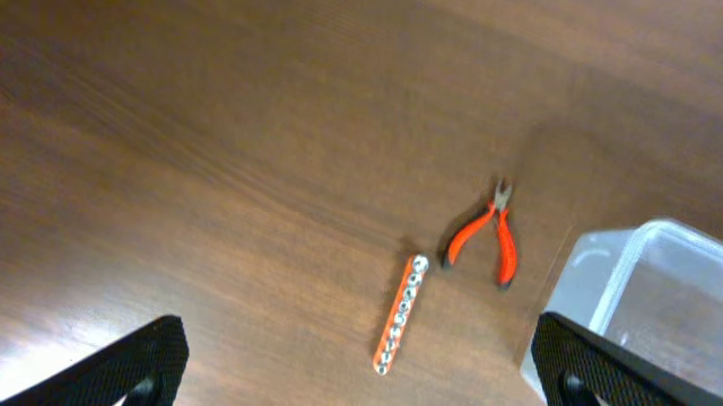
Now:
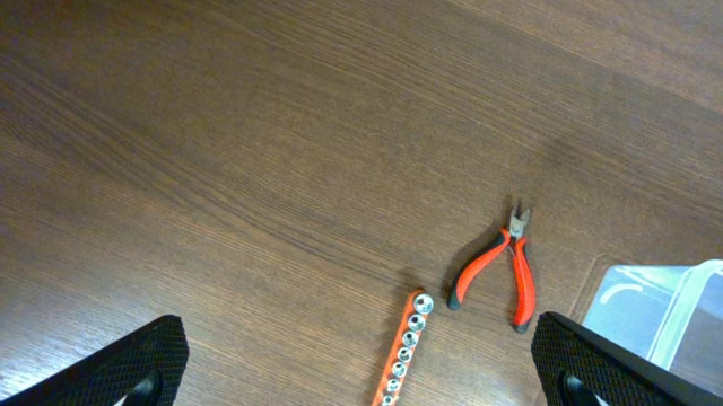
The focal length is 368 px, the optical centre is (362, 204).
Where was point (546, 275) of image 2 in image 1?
[526, 243]
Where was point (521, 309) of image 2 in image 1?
[504, 271]
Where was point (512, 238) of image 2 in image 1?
[496, 211]
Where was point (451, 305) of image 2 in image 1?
[444, 267]
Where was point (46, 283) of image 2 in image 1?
[103, 250]
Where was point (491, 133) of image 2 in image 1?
[480, 121]
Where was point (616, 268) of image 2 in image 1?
[585, 236]
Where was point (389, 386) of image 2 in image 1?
[391, 334]
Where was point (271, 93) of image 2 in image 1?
[290, 87]
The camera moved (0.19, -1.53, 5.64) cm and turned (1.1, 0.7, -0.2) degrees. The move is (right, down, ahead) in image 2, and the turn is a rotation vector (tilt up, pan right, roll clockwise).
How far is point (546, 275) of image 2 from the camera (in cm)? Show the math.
Same point in image 1: (526, 243)
Lens distortion: small
Corrected for the turn = (526, 243) rotated by (-1.1, -0.7, 0.2) degrees = (521, 250)
Parallax in x = 521 − 546 = -25 px
Pixels from centre = 521 − 362 = 159 px
Depth = (focal length × move right − pixels from centre × move ahead) / parallax = (368 × 0.19 − 159 × 5.64) / (-25) = (69.92 − 896.76) / (-25) = -826.84 / (-25) = 33.1 cm
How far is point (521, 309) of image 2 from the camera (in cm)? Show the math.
Same point in image 1: (504, 271)
Lens distortion: small
Corrected for the turn = (504, 271) rotated by (-1.1, -0.7, 0.2) degrees = (499, 278)
Parallax in y = 278 − 309 = -31 px
Pixels from centre = 278 − 204 = 74 px
Depth = (focal length × move down − pixels from centre × move ahead) / parallax = (368 × (-1.53) − 74 × 5.64) / (-31) = (-563.04 − 417.36) / (-31) = -980.4 / (-31) = 31.6 cm
